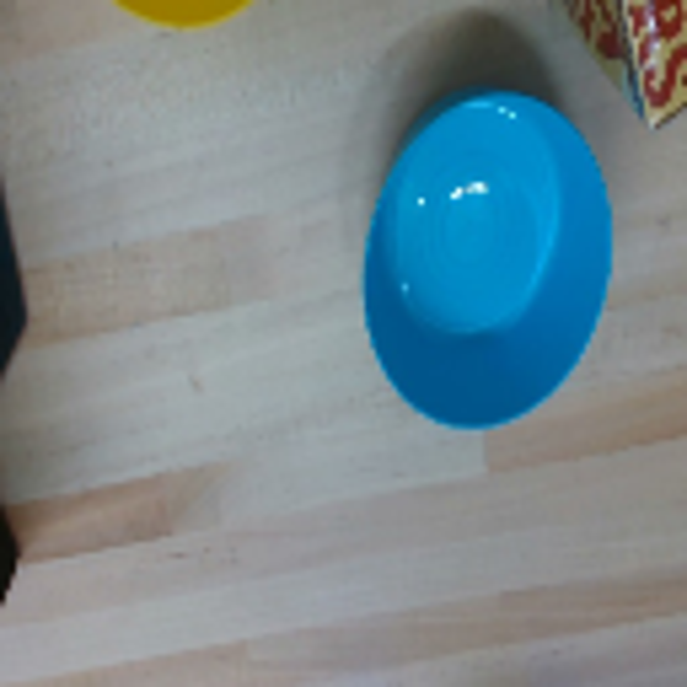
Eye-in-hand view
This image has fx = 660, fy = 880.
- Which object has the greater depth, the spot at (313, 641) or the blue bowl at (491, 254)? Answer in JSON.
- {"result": "spot at (313, 641)"}
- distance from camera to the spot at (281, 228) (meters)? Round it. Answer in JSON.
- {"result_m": 0.35}
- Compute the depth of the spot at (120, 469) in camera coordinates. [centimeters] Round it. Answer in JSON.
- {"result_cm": 40}
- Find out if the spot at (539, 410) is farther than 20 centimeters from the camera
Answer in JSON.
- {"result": true}
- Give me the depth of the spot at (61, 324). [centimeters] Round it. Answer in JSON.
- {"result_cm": 37}
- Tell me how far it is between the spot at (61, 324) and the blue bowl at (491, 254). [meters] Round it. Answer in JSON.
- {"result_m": 0.24}
